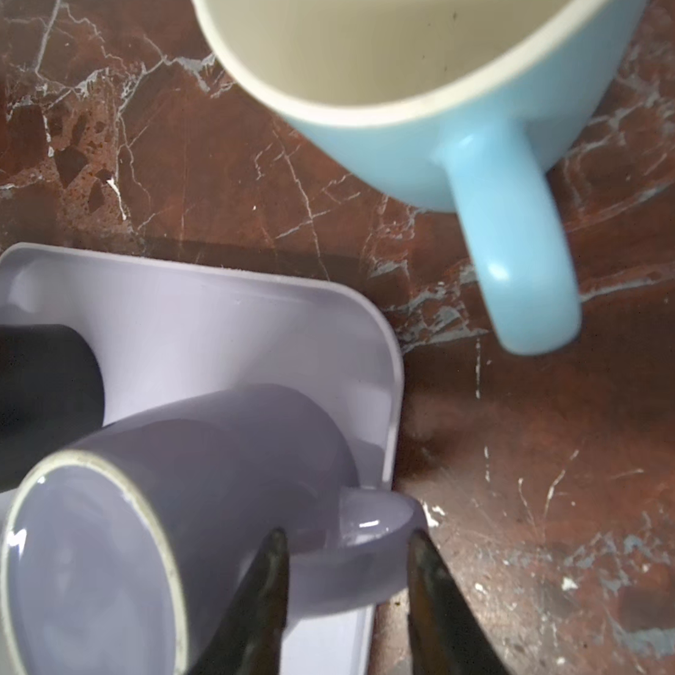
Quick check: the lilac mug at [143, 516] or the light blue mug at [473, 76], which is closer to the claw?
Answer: It's the lilac mug.
